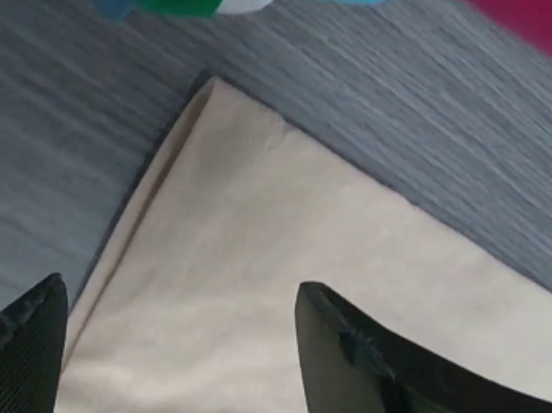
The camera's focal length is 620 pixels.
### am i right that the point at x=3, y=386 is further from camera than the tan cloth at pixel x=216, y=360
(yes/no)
no

